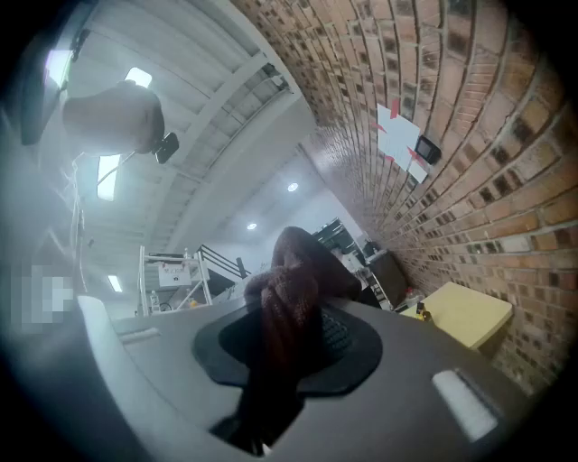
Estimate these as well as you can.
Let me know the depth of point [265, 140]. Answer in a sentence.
It's about 117cm away.

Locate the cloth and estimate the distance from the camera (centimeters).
[284, 310], 8cm

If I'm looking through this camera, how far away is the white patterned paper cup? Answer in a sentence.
This photo doesn't show any white patterned paper cup.

